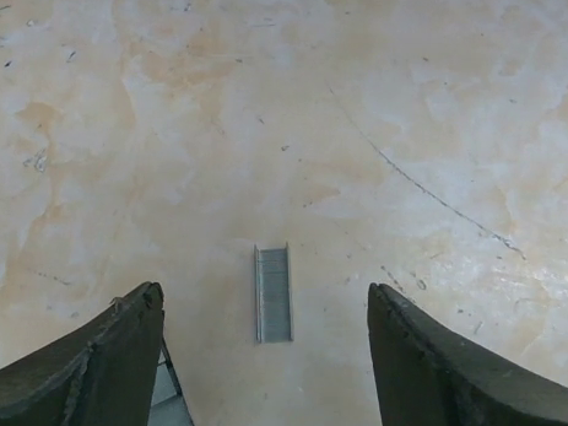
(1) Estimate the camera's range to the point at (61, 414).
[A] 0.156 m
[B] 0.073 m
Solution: [B] 0.073 m
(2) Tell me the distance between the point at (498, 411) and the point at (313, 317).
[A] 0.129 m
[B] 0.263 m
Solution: [A] 0.129 m
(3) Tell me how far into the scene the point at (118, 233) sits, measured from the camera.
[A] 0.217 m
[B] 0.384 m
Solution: [A] 0.217 m
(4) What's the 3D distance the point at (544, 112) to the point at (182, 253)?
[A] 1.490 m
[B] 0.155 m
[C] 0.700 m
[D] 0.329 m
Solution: [B] 0.155 m
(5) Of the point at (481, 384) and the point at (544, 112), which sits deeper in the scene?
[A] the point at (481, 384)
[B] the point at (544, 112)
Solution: [B] the point at (544, 112)
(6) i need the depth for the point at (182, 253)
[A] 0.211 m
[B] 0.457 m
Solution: [A] 0.211 m
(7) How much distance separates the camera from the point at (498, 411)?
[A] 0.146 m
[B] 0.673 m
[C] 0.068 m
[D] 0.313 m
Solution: [C] 0.068 m
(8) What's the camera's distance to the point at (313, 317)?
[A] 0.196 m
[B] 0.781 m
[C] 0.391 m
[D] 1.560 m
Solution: [A] 0.196 m
